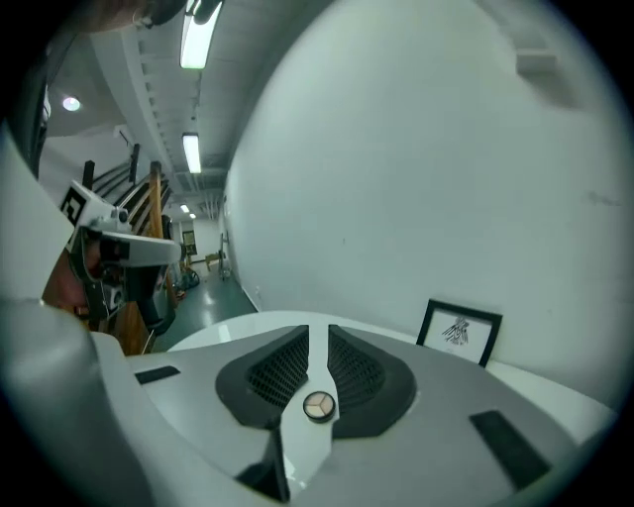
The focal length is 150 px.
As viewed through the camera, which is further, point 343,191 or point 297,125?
point 297,125

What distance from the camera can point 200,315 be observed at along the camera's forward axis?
1683 mm

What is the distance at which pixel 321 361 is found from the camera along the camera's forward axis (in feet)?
0.89

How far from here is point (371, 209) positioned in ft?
1.17

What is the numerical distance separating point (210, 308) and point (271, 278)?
5.446 feet

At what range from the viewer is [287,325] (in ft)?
1.33

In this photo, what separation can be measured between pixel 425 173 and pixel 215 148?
10.021ft

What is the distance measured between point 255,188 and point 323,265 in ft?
3.01

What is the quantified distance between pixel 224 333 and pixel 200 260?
4554 millimetres

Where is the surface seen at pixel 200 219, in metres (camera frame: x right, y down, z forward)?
(-3.275, -0.968, 3.595)

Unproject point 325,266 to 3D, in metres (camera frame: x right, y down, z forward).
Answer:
(0.035, 0.050, 0.538)

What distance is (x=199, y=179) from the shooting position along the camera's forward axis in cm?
260.5

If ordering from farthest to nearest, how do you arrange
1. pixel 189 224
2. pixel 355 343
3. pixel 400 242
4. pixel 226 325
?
1. pixel 189 224
2. pixel 226 325
3. pixel 400 242
4. pixel 355 343

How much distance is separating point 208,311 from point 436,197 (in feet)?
8.34

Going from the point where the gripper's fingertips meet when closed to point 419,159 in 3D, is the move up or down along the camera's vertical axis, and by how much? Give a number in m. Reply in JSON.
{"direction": "up", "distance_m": 0.244}

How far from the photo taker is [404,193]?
0.28 m

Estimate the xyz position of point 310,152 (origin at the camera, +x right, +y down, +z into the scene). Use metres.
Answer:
(-0.019, -0.383, 0.502)

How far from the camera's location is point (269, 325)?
0.41m

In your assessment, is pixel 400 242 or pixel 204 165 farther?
pixel 204 165

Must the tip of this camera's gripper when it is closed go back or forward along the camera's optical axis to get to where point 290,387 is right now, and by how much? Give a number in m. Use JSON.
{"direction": "back", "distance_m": 0.031}

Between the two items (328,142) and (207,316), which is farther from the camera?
(207,316)

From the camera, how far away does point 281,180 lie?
2.349 feet

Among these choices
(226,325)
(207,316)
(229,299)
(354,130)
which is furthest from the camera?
(229,299)

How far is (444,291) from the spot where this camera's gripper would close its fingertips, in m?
0.30

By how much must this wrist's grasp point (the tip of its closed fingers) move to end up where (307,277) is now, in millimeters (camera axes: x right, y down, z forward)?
(-28, 54, 537)

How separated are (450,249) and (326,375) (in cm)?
33.6

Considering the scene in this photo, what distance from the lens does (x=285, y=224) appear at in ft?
2.42
